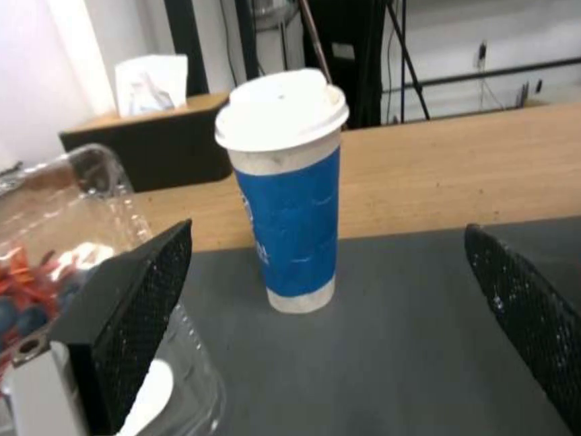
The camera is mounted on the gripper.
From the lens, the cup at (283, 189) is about 212 mm away.
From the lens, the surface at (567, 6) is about 2038 mm away.
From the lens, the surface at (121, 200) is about 282 mm away.
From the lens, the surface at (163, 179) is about 477 mm away.
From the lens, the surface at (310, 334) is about 252 mm away.
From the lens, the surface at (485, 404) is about 193 mm away.
